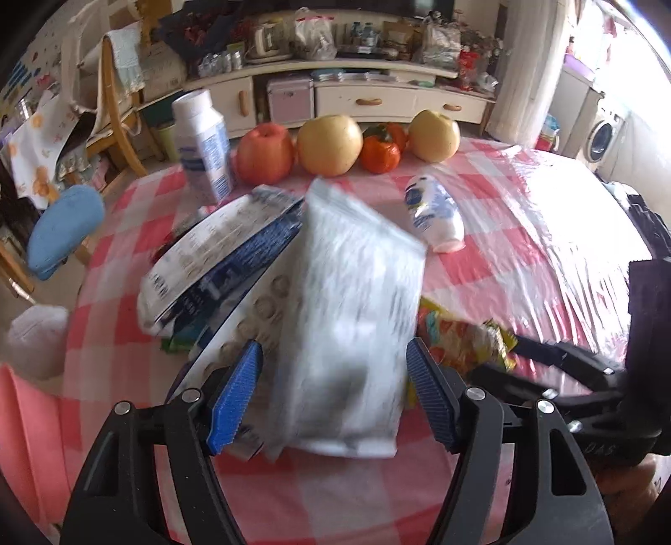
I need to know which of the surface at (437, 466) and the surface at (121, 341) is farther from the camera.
the surface at (121, 341)
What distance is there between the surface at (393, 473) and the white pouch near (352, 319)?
4.7 inches
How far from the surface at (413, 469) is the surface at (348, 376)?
4.1 inches
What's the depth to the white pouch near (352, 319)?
4.8 inches
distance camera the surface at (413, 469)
5.4 inches
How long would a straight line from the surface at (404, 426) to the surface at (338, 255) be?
5.0 inches
